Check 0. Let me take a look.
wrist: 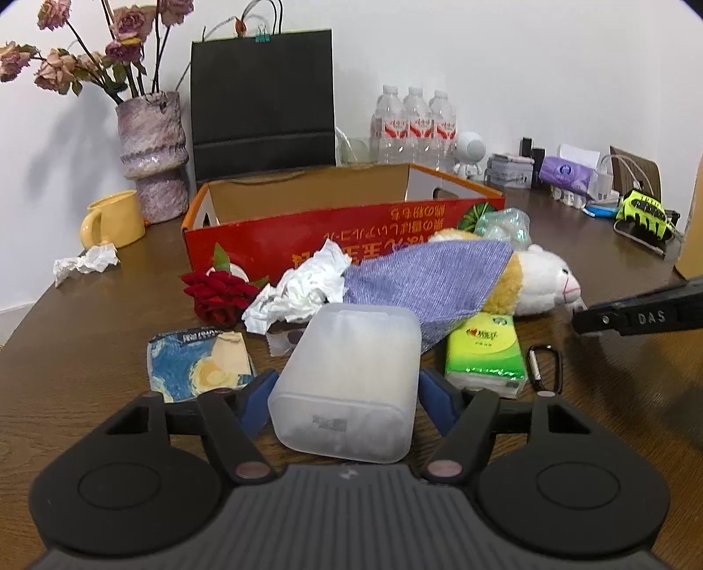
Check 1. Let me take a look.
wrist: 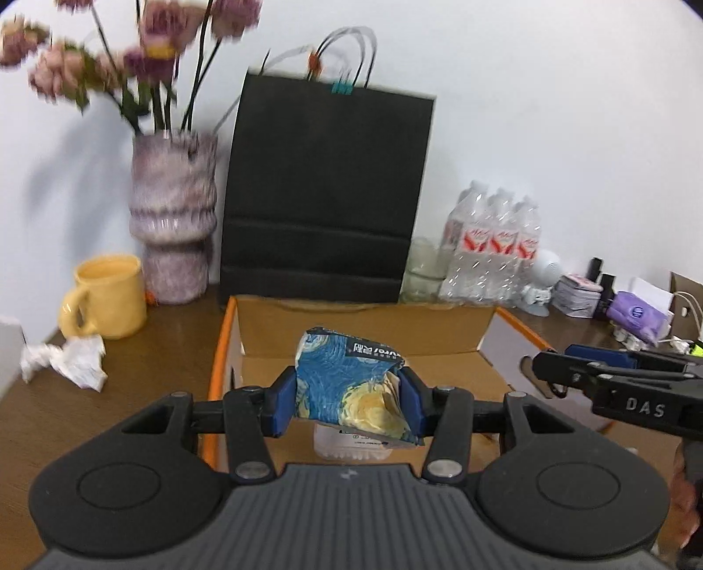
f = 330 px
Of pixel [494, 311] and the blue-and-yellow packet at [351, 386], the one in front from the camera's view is the blue-and-yellow packet at [351, 386].
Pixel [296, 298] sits 45 cm from the camera.
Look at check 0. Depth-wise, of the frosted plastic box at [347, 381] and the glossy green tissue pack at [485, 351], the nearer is the frosted plastic box.
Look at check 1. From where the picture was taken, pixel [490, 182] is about 55 cm away.
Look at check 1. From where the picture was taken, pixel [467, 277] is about 58 cm away.
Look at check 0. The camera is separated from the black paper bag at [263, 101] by 48 cm.
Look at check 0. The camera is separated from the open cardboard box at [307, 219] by 27 cm.
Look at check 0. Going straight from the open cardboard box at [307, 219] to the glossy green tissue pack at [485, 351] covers 17 cm.
